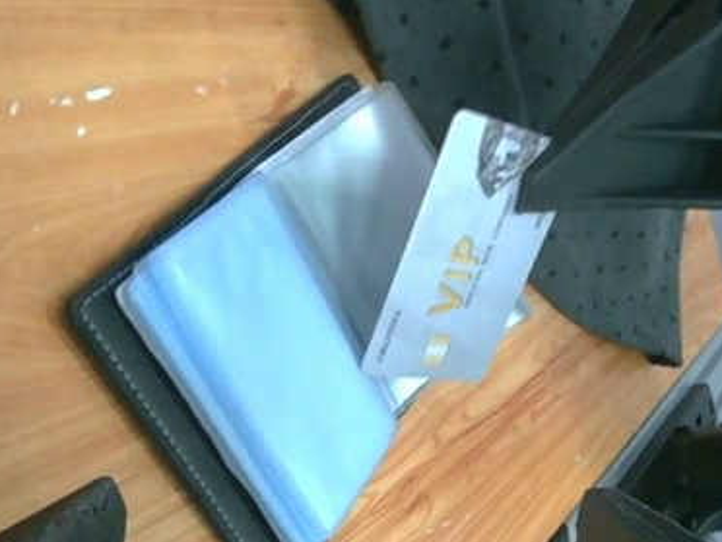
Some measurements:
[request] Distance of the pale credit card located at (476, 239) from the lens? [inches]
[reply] 10.3 inches
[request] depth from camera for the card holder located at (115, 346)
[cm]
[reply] 20.2 centimeters
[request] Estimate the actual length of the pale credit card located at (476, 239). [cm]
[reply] 8.4 centimeters
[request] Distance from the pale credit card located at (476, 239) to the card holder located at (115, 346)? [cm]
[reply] 11.9 centimeters
